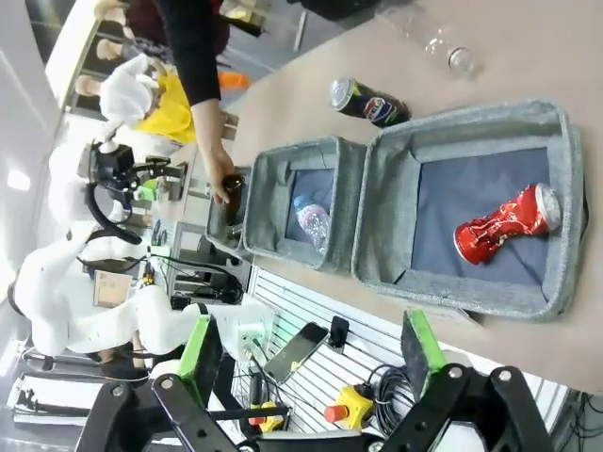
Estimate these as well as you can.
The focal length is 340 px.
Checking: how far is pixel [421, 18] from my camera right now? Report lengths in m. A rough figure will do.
~0.51 m
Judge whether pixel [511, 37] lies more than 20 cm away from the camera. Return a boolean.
True
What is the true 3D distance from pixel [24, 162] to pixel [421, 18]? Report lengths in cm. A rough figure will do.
~452 cm
